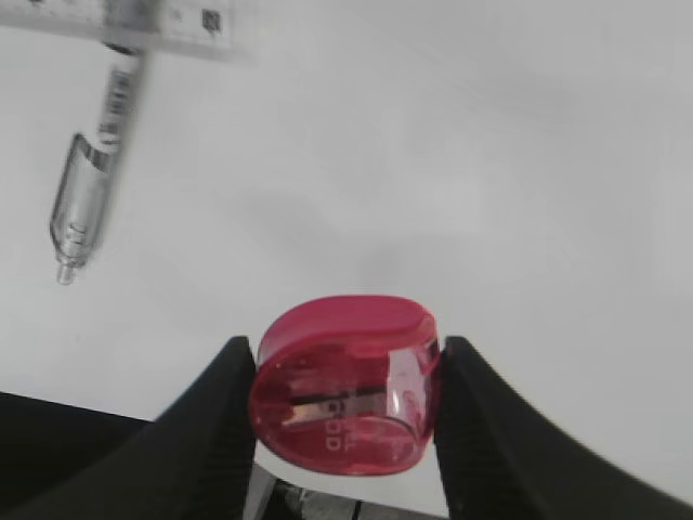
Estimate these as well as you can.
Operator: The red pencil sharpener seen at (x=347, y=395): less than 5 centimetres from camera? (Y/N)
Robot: N
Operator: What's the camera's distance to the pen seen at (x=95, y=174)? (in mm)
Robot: Roughly 180 millimetres from the viewpoint.
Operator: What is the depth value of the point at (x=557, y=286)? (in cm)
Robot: Depth: 20.0 centimetres.
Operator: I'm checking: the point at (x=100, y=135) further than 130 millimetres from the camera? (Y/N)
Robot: Y
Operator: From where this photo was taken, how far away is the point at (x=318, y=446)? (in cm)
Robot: 11.1 centimetres.
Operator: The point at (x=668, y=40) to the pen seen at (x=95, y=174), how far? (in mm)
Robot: About 184 millimetres apart.
